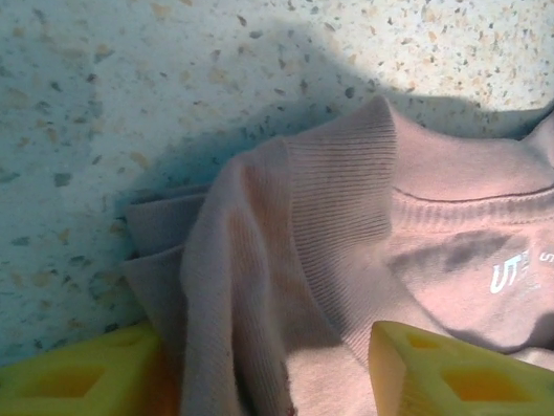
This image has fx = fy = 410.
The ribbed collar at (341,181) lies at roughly 4 inches from the camera.
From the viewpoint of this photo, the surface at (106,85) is 3 inches away.
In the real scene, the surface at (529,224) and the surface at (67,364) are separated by 5 inches, point to point.
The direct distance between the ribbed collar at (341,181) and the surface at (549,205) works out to 3 inches.
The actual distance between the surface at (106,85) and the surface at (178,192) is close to 1 inch.
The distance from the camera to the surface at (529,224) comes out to 5 inches.
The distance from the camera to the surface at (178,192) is 4 inches.
